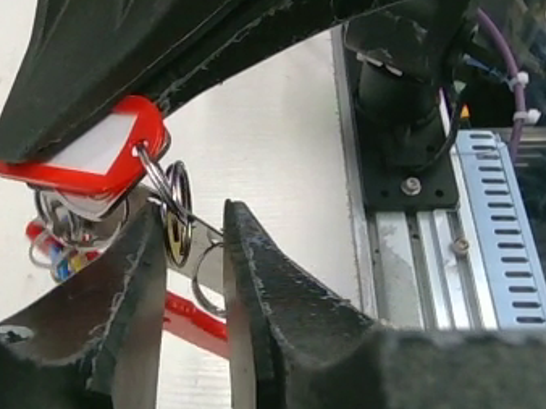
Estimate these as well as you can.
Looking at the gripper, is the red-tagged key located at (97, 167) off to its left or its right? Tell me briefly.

Left!

